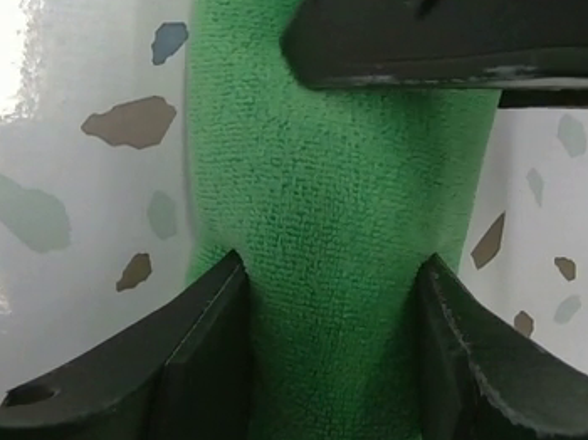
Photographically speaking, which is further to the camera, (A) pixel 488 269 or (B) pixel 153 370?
(A) pixel 488 269

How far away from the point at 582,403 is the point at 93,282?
121mm

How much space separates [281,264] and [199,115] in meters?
0.035

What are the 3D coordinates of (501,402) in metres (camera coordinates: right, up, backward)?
(0.021, -0.019, -0.067)

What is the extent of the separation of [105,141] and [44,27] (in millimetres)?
29

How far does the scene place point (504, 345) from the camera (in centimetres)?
9.0

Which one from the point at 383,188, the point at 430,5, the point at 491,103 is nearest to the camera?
the point at 430,5

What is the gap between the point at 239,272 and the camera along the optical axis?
0.128 meters

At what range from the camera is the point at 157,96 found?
16.0 cm

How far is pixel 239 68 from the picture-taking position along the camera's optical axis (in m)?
0.125

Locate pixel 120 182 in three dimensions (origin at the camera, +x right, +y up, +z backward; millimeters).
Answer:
(-41, 9, -160)

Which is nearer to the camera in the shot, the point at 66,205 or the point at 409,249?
the point at 409,249

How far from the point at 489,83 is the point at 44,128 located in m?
0.106

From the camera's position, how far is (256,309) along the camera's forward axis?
12.9cm

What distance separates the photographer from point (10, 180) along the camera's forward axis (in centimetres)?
15.3

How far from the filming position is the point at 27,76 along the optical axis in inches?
5.94

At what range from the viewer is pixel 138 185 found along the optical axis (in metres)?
0.161

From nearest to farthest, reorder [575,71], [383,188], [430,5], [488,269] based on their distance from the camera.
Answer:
[575,71] < [430,5] < [383,188] < [488,269]

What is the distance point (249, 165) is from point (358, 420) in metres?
0.053

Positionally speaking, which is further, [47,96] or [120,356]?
[47,96]

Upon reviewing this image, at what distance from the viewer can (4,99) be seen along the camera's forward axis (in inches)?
5.91

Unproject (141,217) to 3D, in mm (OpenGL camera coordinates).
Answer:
(-36, 1, -162)

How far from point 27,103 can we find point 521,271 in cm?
14.4
